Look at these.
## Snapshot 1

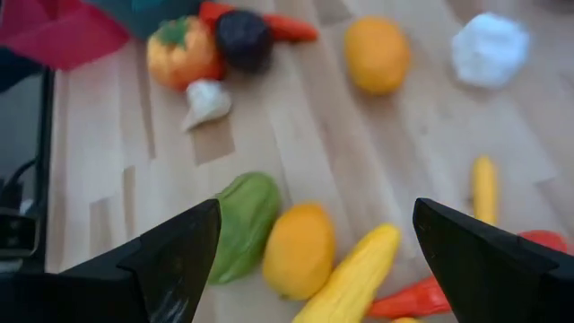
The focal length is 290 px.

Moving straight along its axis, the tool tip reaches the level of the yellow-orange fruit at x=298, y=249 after 0.082m.
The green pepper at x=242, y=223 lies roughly 0.132m from the fingertips.
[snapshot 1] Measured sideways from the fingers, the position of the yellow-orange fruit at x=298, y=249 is 0.004m to the left.
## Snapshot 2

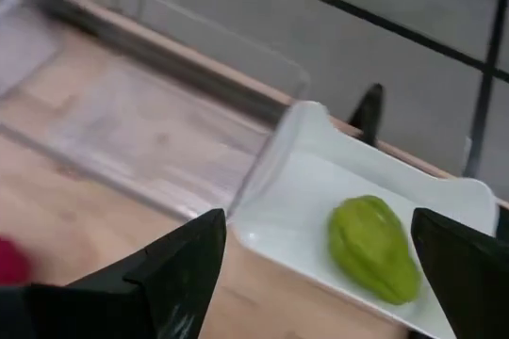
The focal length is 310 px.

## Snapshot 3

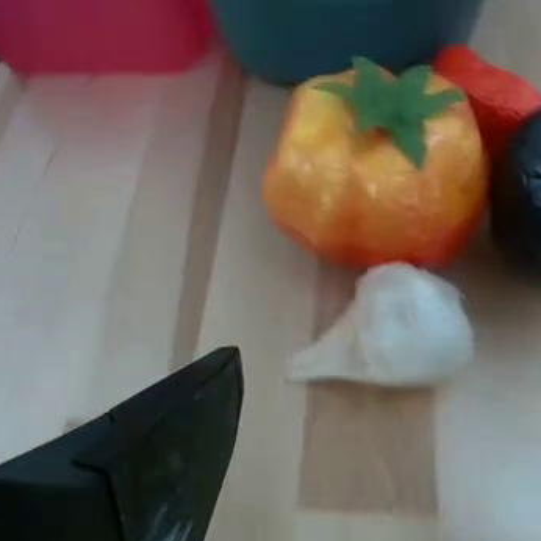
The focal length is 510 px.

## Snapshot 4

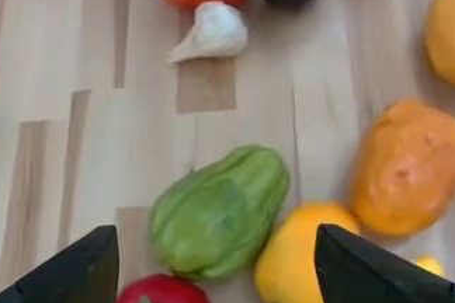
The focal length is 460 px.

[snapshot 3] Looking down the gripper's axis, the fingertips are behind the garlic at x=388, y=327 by 0.047m.
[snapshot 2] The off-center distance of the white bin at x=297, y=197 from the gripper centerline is 0.004m to the left.
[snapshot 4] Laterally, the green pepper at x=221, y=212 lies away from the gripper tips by 0.016m to the right.
